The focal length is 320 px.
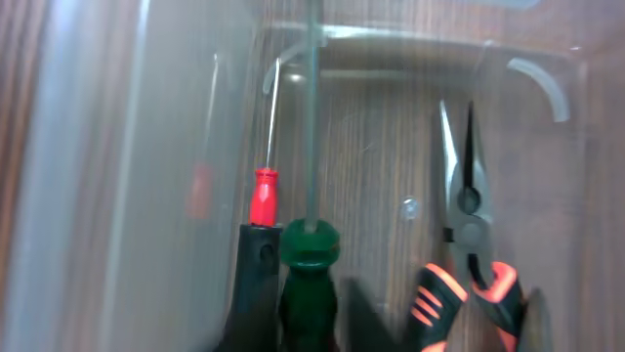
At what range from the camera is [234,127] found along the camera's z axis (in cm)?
14.8

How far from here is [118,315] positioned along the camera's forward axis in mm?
141

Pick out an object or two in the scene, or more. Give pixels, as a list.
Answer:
- green-handled screwdriver (312, 243)
- red collar (264, 191)

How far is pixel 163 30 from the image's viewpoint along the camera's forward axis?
14.9 cm

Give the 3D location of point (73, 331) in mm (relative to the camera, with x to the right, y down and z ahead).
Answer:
(-104, 69, 139)

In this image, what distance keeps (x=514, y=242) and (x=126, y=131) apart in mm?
191

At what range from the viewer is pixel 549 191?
0.154 meters

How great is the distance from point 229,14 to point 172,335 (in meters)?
0.152

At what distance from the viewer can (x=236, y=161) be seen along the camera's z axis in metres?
0.147

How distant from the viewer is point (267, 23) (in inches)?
5.93

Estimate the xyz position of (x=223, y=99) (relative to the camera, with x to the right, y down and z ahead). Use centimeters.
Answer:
(-4.1, -3.5, 14.8)

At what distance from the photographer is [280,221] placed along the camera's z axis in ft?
0.475

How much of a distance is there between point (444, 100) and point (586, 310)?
12.2cm

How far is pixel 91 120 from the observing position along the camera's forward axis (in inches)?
5.68

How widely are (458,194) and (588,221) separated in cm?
7.1
